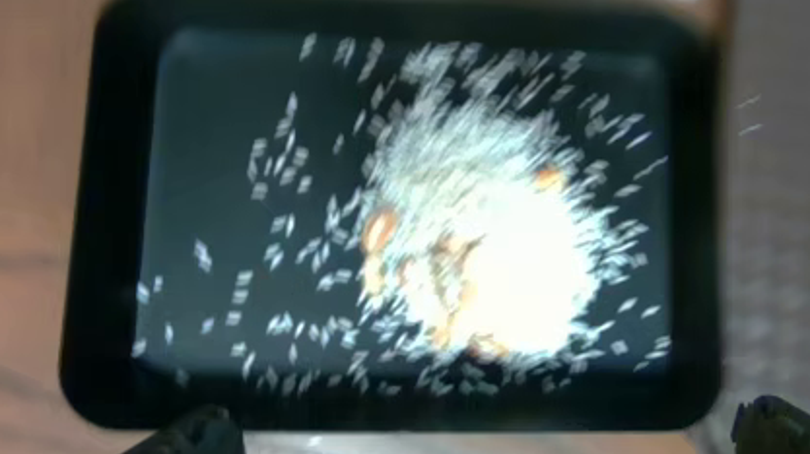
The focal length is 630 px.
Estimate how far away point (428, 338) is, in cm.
29.5
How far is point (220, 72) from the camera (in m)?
0.300
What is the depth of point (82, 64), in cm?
29.7
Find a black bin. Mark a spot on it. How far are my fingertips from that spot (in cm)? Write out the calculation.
Where the fingertips would meet: pixel (476, 434), depth ≈ 9.5 cm
Black bin: pixel (111, 210), depth ≈ 27.1 cm
Ahead = object depth − fingertip depth = 27.1 − 9.5 = 17.6 cm
Right of the fingertips ≈ -15.9 cm
Down from the fingertips ≈ -3.4 cm
Total distance = √(ahead² + right² + down²) = √(17.6² + (-15.9)² + (-3.4)²) = 24.0 cm
